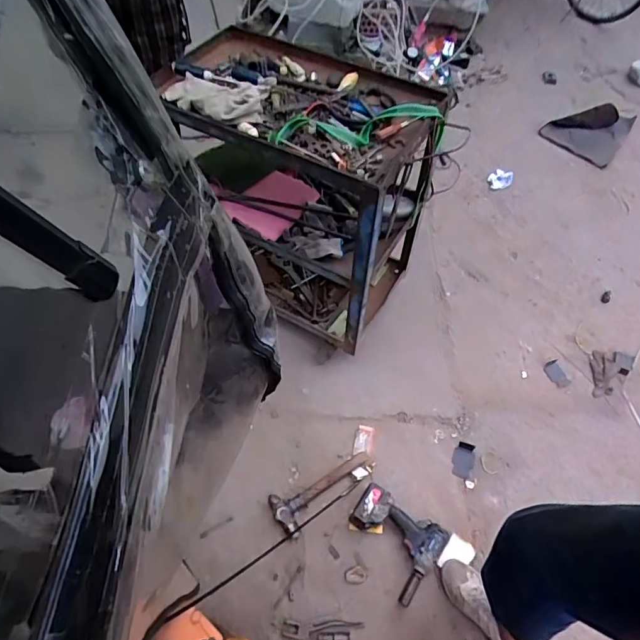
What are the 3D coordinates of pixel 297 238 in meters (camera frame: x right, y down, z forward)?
(-0.058, -0.206, 1.152)

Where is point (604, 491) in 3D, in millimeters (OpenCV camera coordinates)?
(790, 477, 1262)

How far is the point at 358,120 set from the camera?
0.992 metres

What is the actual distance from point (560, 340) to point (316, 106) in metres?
1.107

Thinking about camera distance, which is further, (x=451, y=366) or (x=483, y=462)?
(x=451, y=366)

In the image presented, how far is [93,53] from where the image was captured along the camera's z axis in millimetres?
222

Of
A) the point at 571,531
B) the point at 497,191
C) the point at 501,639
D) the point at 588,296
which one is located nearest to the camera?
the point at 571,531

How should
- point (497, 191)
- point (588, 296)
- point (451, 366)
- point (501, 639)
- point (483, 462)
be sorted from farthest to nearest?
point (497, 191) → point (588, 296) → point (451, 366) → point (483, 462) → point (501, 639)

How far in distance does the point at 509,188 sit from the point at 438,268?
1.965 ft

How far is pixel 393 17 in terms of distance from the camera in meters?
2.319

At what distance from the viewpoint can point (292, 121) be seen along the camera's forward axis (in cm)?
95.8

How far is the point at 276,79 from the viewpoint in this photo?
1.037 metres

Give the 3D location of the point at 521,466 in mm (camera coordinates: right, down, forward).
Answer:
(566, 412, 1279)

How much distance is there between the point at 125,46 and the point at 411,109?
85.2 centimetres

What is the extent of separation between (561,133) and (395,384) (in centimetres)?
155.2

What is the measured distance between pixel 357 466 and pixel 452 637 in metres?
0.436

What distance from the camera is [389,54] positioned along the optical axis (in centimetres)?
227.9

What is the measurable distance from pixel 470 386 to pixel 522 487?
12.42 inches

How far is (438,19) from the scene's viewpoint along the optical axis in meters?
2.326

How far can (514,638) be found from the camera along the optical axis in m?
0.966

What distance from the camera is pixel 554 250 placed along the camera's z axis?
5.661 ft

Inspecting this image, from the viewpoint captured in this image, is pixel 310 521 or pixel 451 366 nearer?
pixel 310 521

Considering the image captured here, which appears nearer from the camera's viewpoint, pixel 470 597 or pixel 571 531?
pixel 571 531
